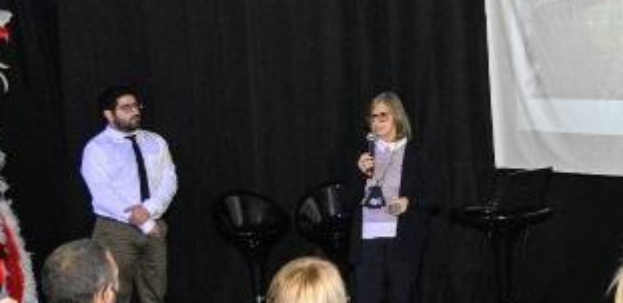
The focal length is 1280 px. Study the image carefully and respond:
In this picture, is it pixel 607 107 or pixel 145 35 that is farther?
pixel 145 35

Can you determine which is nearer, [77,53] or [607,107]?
[607,107]

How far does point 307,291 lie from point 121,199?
385 cm

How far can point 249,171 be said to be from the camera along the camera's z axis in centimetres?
767

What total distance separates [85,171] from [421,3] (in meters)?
2.17

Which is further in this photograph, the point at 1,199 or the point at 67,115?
the point at 67,115

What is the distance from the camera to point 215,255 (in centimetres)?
767

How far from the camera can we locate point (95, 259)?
339cm

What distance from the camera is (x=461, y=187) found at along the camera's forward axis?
296 inches

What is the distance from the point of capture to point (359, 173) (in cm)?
635

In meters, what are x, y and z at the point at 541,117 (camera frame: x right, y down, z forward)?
(1.24, -0.19, 6.81)

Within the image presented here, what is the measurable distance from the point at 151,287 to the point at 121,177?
623 mm

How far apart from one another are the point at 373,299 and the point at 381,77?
5.72 feet

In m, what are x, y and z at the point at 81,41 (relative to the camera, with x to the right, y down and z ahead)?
(-1.32, -0.64, 7.62)

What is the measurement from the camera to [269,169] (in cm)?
768

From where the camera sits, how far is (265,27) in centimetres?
760

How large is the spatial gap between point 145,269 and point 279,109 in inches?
53.6

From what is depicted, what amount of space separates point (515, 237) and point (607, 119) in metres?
0.77

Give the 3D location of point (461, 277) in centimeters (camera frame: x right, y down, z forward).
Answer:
(89, 75, 752)

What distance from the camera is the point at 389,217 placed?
6.20 meters

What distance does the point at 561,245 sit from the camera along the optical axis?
713 centimetres
